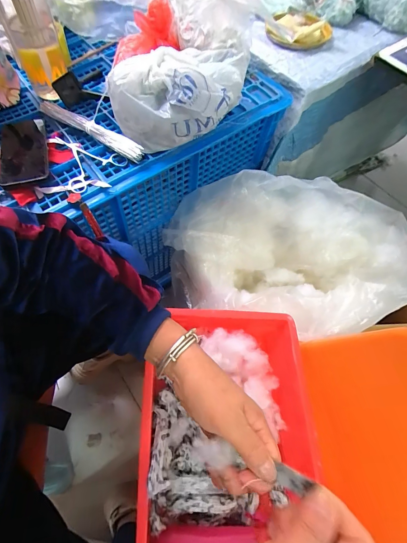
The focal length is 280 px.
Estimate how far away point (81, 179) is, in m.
0.487
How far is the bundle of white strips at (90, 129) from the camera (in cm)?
50.5
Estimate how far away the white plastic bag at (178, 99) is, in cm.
48.1
